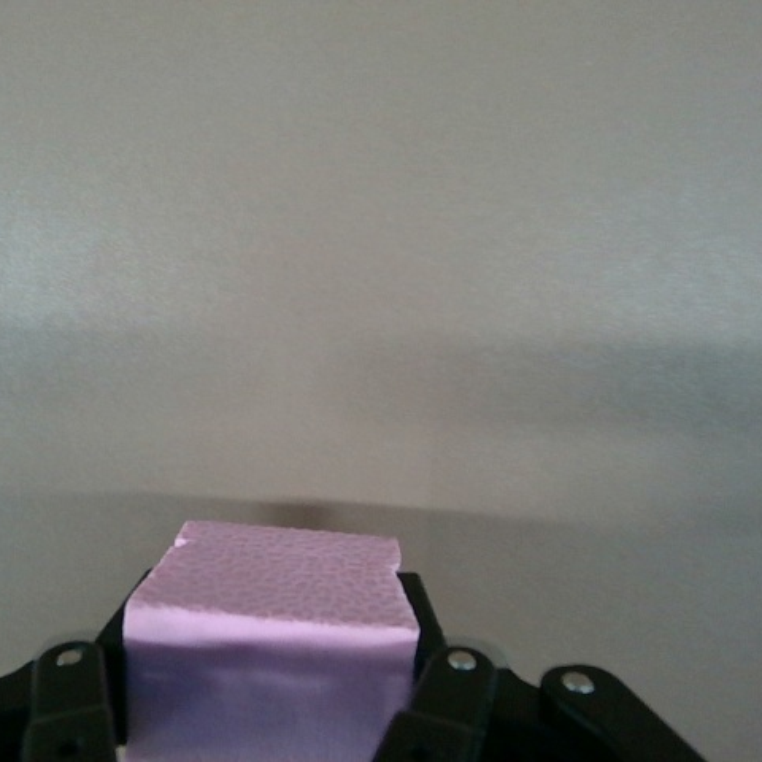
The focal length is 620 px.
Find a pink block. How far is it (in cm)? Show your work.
Location: (272, 638)
Opposite edges: (124, 642), (416, 642)
Span in the image = 416 - 124 = 292 px
True span ≈ 5.6 cm
Depth = focal length * true span / span in the image = 620 * 5.6 / 292 = 11.9 cm
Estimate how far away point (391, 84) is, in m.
0.201
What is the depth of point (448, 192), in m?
0.204
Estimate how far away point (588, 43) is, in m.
0.197
